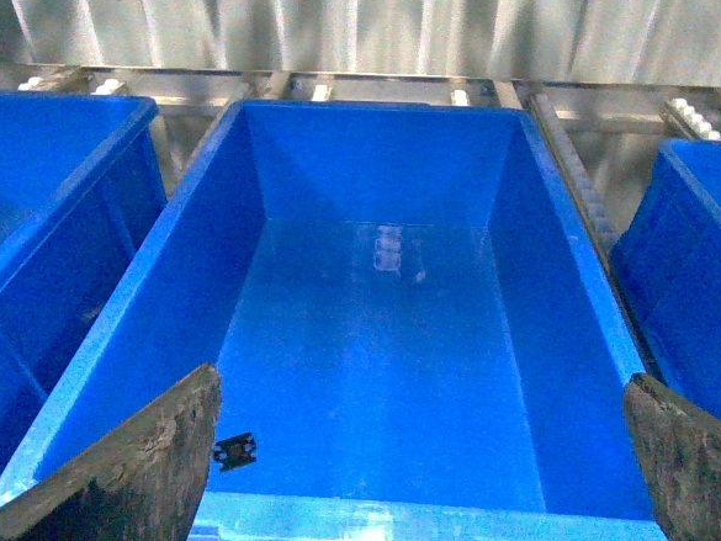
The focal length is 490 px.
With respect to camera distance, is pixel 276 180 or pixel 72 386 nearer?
pixel 72 386

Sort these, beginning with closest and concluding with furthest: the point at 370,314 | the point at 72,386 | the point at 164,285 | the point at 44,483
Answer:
the point at 44,483
the point at 72,386
the point at 164,285
the point at 370,314

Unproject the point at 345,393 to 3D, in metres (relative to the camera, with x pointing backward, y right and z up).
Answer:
(-0.486, -0.014, -0.122)

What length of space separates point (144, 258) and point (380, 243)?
1.153 feet

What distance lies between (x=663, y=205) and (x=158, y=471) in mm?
542

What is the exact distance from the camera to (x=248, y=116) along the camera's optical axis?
2.065 ft

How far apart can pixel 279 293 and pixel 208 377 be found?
50.7cm

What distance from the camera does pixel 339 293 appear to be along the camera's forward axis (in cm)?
59.8

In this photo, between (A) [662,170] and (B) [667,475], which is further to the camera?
(A) [662,170]

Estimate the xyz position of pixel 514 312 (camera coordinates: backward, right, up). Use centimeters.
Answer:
(-53.7, 17.0, -4.6)

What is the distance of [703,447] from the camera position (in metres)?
0.08

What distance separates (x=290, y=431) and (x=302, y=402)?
3.4cm

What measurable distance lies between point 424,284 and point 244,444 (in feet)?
0.94

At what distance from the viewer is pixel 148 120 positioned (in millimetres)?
554

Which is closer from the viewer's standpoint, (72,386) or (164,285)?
(72,386)

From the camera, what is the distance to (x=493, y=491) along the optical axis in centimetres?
40.9

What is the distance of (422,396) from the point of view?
48.4 centimetres

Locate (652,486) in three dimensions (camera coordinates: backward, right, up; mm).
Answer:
(-88, 54, -40)

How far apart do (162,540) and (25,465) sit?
0.22 metres

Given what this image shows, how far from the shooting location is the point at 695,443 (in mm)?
78

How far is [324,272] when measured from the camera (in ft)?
2.06

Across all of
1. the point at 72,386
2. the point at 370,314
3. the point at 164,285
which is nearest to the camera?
the point at 72,386

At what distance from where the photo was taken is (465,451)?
43.8 centimetres
